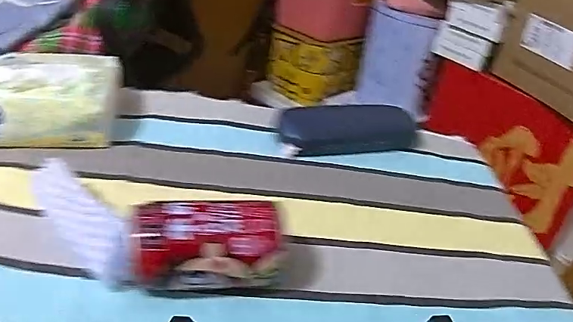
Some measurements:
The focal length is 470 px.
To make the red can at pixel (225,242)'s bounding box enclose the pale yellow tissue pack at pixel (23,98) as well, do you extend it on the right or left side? left
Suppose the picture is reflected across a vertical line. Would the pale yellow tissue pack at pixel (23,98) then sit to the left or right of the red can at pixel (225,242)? right
